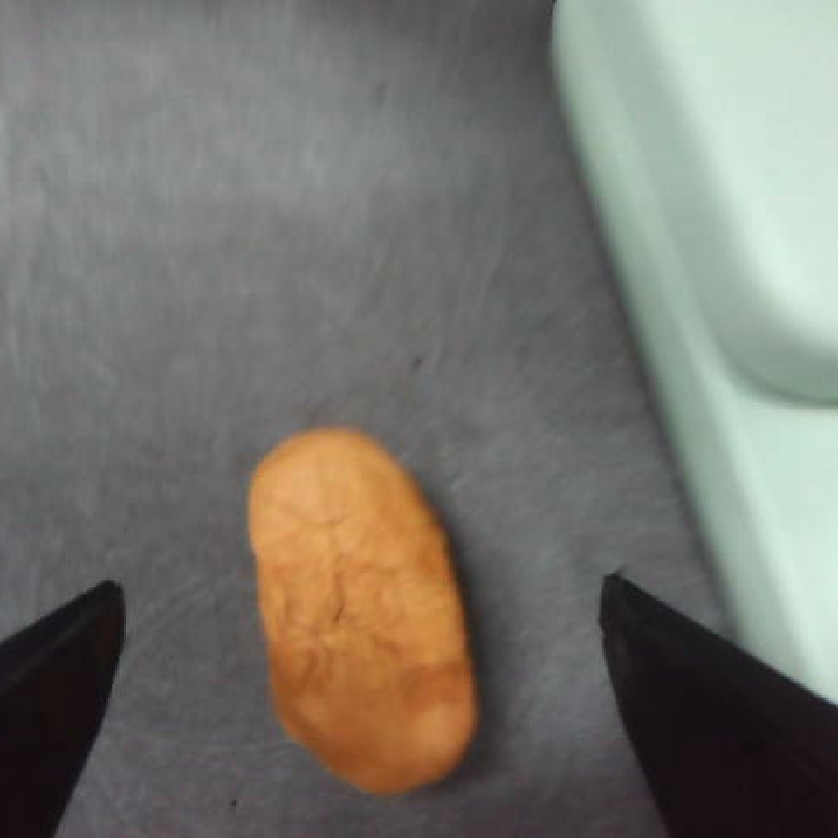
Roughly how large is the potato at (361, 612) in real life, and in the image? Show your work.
True span: about 9.2 cm
Opposite edges: (333, 428), (389, 793)
Span in the image = sqrt((389 - 333)^2 + (793 - 428)^2) = 369 px
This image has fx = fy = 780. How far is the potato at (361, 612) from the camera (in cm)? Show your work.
Depth = focal length * true span / span in the image = 780 * 9.2 / 369 = 19.4 cm
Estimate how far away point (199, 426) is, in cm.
24.9
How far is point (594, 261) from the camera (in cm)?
28.0
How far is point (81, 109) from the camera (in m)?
0.28
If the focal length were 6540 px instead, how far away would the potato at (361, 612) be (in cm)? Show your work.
Depth = focal length * true span / span in the image = 6540 * 9.2 / 369 = 163.1 cm
